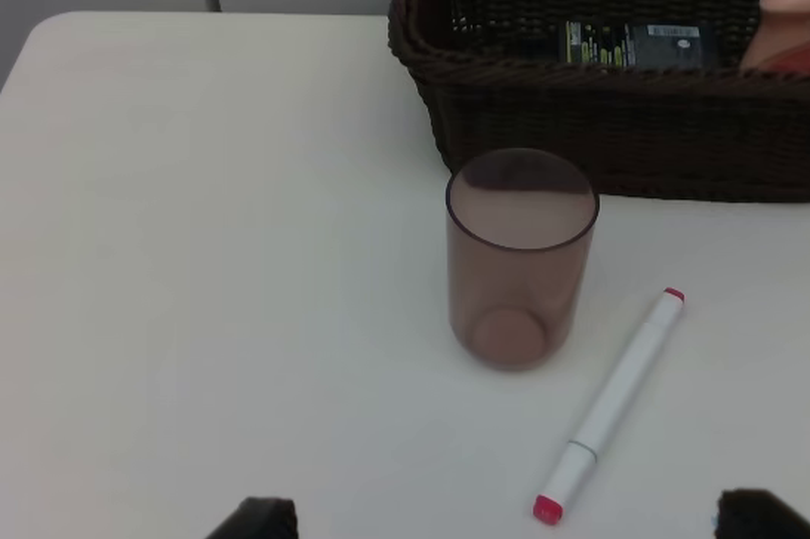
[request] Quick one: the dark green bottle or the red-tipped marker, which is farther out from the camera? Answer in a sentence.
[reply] That's the dark green bottle.
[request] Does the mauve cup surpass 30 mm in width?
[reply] Yes
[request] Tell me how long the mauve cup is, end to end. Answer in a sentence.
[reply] It comes to about 111 mm.
